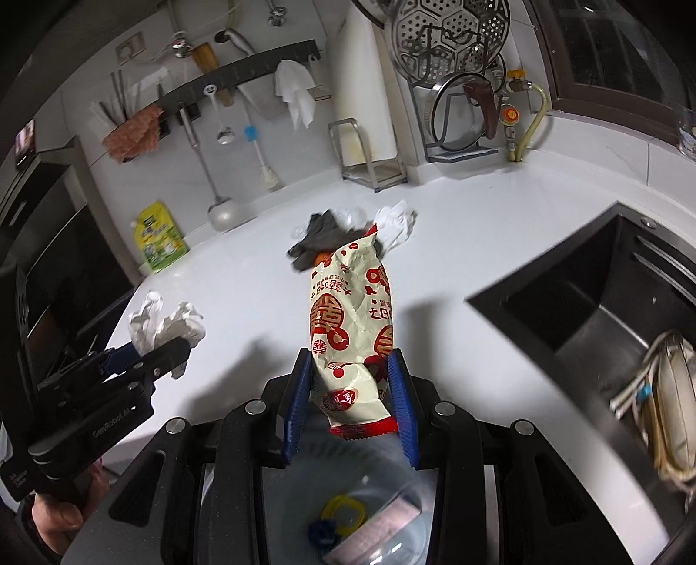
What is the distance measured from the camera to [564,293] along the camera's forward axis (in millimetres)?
195

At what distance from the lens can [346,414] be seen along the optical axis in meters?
0.110

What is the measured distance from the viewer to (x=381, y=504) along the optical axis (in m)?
0.340

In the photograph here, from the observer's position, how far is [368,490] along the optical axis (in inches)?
14.00

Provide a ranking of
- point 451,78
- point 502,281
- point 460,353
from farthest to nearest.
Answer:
point 451,78, point 502,281, point 460,353

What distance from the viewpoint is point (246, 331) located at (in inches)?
11.28

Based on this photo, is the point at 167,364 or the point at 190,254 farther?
the point at 190,254

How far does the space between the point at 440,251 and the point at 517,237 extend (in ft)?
0.352

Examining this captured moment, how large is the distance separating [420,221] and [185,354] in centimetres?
34.7

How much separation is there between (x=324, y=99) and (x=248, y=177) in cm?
29.1

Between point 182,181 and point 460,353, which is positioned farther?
point 182,181

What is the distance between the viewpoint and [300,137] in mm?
613

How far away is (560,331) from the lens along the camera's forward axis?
16.9 cm

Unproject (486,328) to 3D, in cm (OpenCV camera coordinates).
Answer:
(11.3, 2.6, 19.9)

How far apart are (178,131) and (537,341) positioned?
80.9 cm

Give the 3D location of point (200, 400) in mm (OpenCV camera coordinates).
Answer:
(-147, 102, 221)

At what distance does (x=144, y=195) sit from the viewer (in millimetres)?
531
